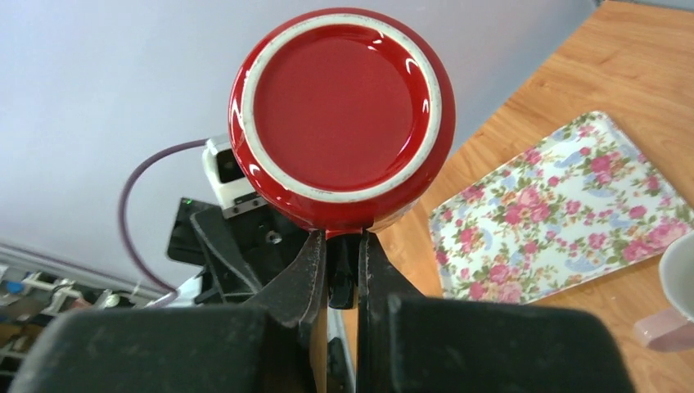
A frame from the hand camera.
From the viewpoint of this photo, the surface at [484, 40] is 24.0in away.
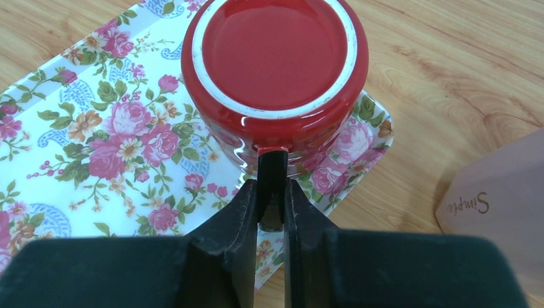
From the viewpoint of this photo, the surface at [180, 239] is 1.3in away.
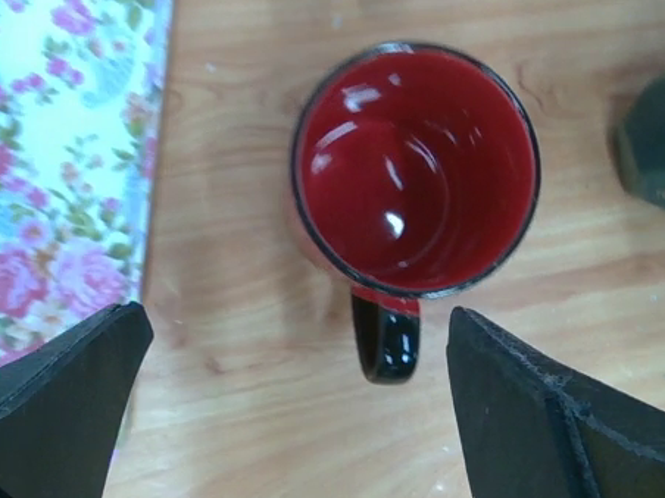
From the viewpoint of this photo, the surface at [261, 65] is 11.8in away.
